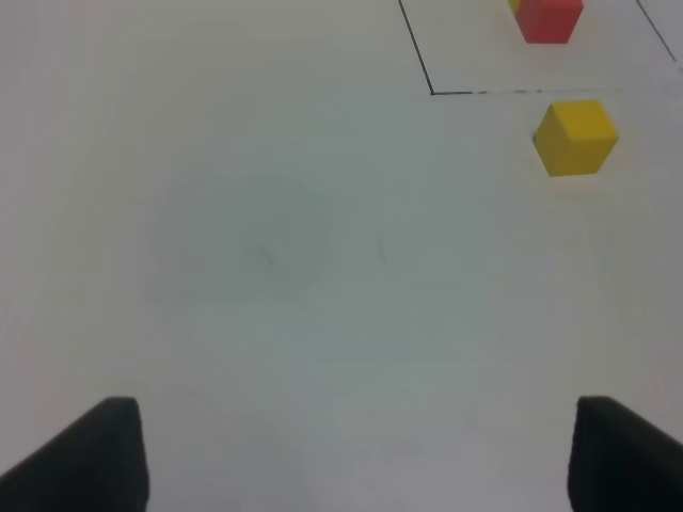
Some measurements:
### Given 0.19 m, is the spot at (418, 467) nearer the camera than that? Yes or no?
No.

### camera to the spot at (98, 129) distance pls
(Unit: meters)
It's 0.480 m away.

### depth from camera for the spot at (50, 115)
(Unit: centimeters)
I'd estimate 48.4 cm.

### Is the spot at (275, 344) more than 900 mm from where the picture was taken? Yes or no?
No.

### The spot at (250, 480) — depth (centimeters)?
It's about 34.5 cm away.

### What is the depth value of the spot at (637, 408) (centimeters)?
It's about 38.6 cm away.

